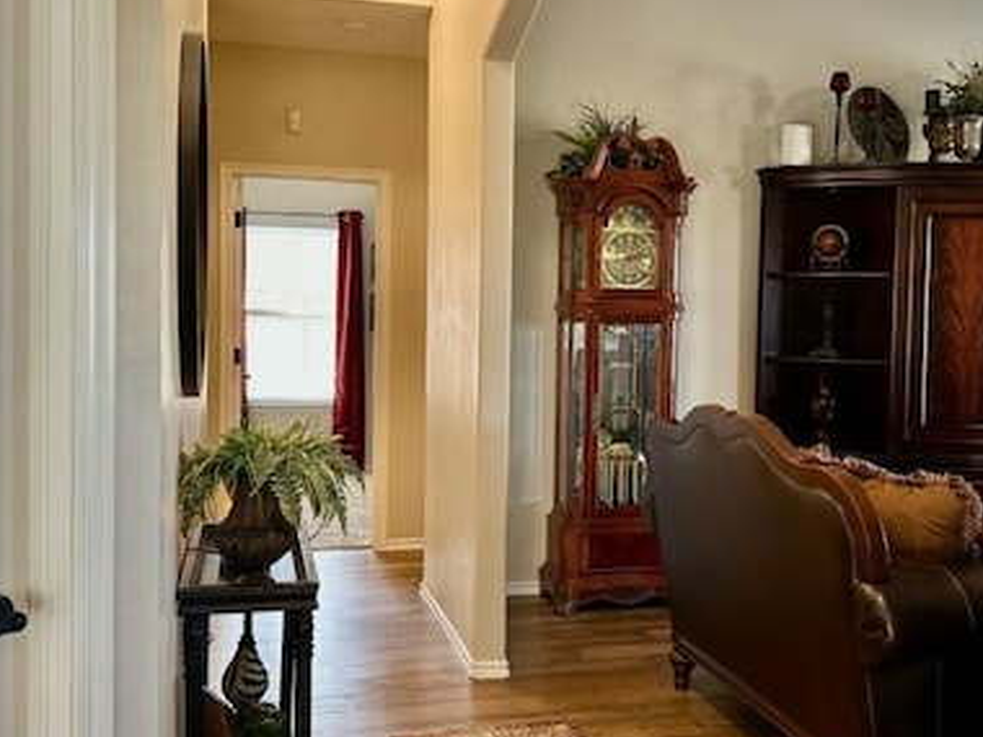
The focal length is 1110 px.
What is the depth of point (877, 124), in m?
5.438
